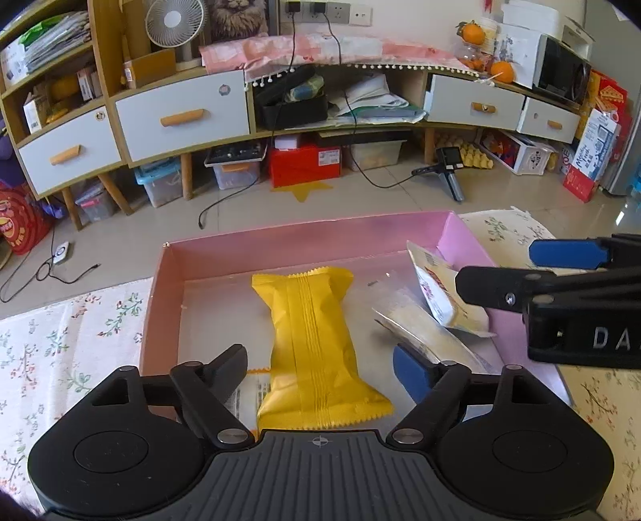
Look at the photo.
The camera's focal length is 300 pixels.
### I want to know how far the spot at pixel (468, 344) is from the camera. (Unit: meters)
It's roughly 0.204 m from the lens.

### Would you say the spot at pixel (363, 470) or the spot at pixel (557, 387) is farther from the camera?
The spot at pixel (557, 387) is further away.

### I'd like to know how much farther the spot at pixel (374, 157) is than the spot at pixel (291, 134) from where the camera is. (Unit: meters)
Something like 0.140 m.

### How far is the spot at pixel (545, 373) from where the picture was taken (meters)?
The camera is 0.152 m from the spot at pixel (545, 373).

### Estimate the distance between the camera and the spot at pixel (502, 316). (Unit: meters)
The depth is 0.198 m.

